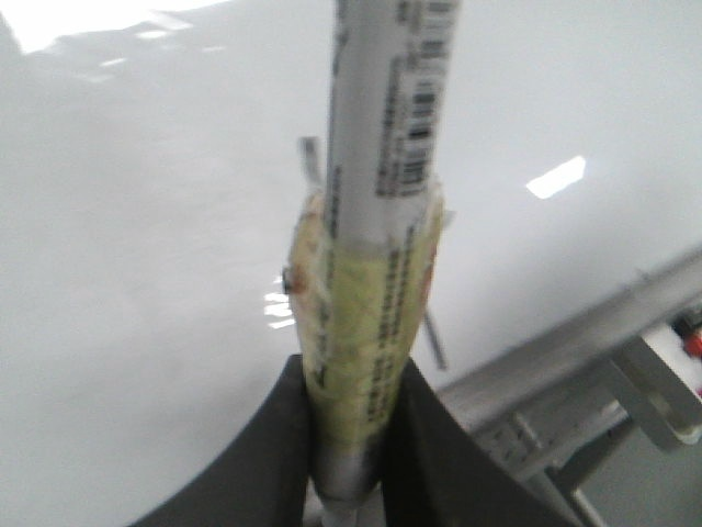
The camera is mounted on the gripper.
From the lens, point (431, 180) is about 17.4 centimeters away.
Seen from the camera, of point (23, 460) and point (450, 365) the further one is point (450, 365).
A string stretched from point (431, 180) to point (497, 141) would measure 5.5 centimeters.
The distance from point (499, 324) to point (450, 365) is 2.6 centimeters.
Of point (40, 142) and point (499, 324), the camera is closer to point (40, 142).
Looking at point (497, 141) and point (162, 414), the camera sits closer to point (162, 414).
